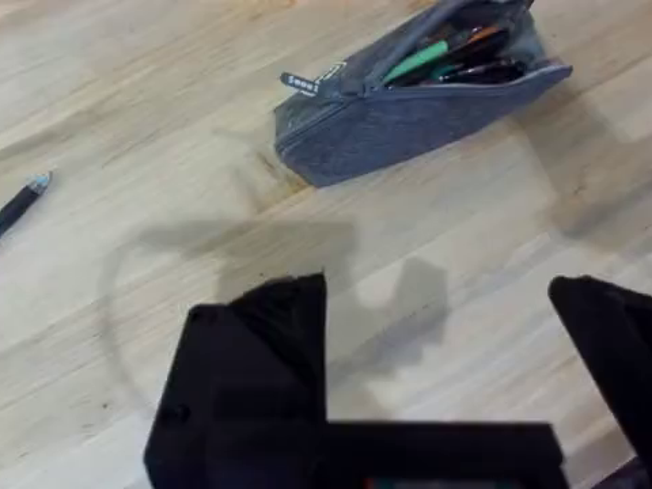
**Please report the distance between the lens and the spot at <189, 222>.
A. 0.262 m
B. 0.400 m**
B

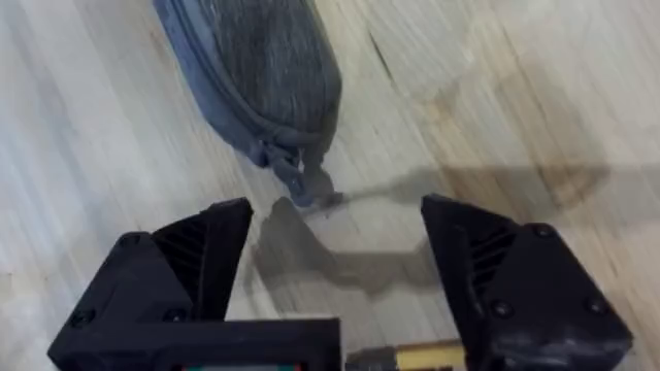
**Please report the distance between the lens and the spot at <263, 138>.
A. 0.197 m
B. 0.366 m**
A

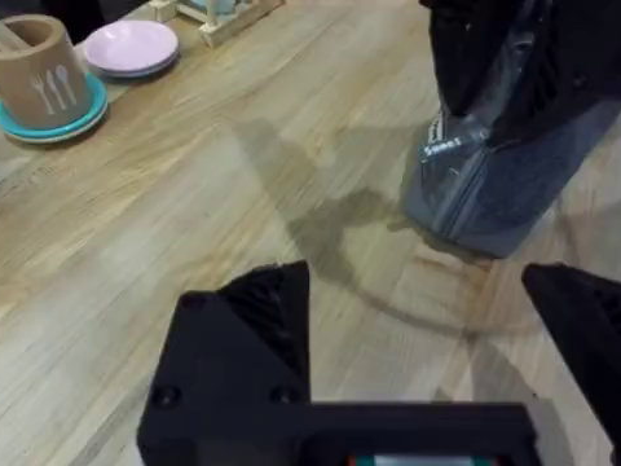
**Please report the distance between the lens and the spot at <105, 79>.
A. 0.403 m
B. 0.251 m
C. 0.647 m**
A

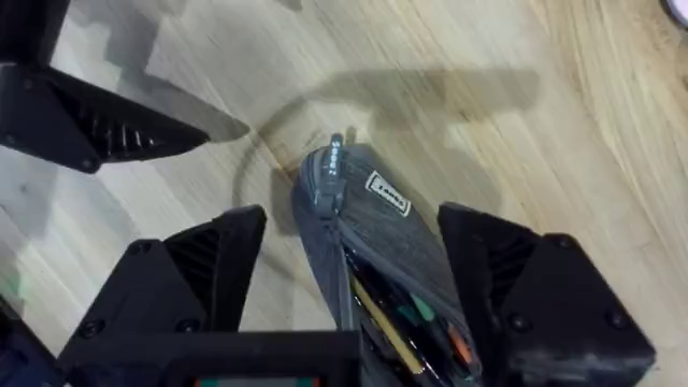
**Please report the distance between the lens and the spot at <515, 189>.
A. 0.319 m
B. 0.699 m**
A

